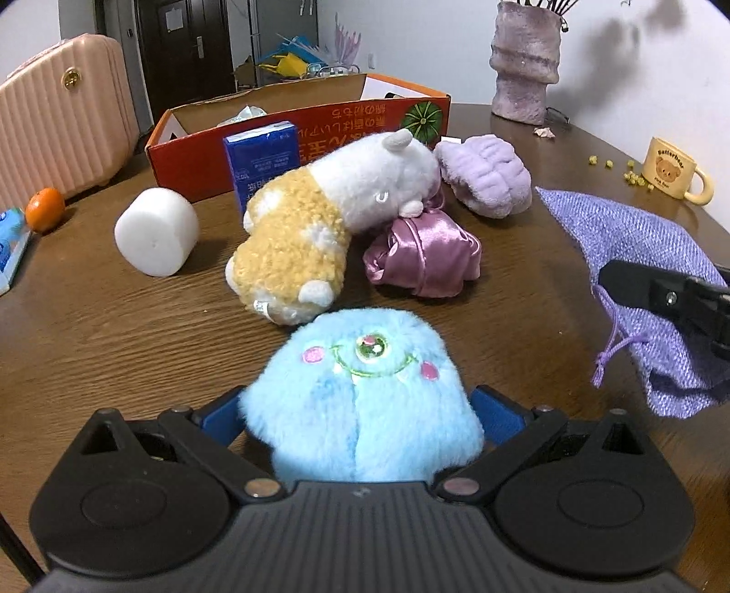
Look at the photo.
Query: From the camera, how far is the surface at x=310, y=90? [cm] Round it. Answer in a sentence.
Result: The range from the camera to the surface at x=310, y=90 is 46 centimetres.
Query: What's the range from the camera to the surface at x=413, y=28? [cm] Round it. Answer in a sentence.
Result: From the lens, the surface at x=413, y=28 is about 107 centimetres away.
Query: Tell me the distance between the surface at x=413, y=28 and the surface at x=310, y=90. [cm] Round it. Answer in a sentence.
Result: The Euclidean distance from the surface at x=413, y=28 to the surface at x=310, y=90 measures 106 centimetres.
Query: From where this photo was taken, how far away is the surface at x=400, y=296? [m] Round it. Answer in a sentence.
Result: The distance between the lens and the surface at x=400, y=296 is 0.20 metres.
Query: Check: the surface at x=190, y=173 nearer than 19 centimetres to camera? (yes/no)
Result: no
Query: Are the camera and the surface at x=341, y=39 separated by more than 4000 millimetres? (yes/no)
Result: no
